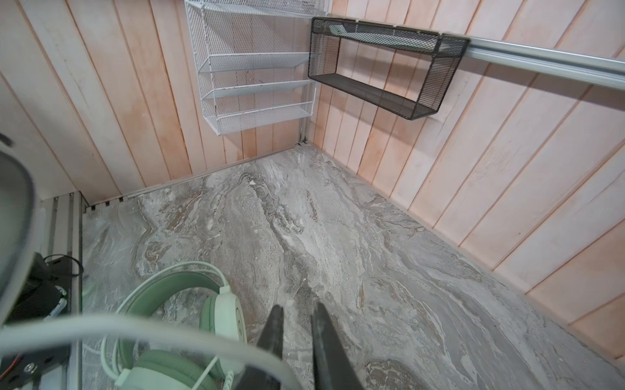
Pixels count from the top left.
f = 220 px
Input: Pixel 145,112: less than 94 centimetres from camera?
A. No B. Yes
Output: B
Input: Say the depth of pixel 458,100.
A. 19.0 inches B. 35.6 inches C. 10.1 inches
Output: A
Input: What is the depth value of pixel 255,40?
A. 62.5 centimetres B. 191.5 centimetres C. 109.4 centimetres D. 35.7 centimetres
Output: A
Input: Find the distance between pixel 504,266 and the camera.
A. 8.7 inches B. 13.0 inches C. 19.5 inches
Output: C
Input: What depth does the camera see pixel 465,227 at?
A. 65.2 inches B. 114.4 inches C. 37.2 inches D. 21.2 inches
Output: D
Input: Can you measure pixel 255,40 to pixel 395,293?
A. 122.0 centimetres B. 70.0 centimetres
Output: B
